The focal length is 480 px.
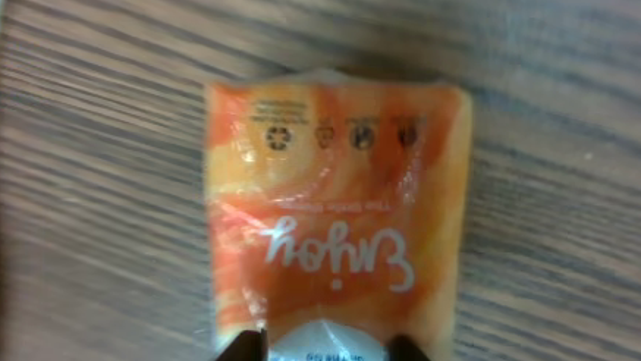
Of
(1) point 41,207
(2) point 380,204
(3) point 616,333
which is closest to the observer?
(2) point 380,204

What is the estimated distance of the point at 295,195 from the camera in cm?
9.0

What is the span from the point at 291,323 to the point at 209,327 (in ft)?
0.173

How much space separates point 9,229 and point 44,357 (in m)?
0.042

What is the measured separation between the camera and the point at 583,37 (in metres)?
0.101

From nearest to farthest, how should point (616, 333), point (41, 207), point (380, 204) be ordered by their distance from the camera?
point (380, 204) < point (616, 333) < point (41, 207)

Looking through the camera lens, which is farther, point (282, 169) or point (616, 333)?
point (616, 333)

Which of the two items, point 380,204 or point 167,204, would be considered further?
point 167,204

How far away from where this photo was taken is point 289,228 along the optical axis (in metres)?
0.091

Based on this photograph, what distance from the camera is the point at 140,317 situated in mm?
139

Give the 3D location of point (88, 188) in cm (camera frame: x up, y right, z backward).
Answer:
(-0.2, -6.4, -13.3)

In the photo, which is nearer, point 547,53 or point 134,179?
point 547,53

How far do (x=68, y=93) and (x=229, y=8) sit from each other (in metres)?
0.051

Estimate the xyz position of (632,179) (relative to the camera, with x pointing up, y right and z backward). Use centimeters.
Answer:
(0.0, 7.1, -10.5)

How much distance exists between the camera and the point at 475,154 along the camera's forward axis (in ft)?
0.364

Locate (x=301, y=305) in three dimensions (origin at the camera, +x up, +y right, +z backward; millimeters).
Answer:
(-24, -4, -91)

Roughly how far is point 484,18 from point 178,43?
73 mm

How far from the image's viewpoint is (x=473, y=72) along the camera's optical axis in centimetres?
10.7

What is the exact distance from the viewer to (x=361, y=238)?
0.090 meters

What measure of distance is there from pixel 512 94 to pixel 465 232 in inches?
1.34

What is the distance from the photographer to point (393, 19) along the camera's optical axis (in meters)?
0.108

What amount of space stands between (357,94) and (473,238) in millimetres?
50

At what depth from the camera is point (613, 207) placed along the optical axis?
10.7 centimetres
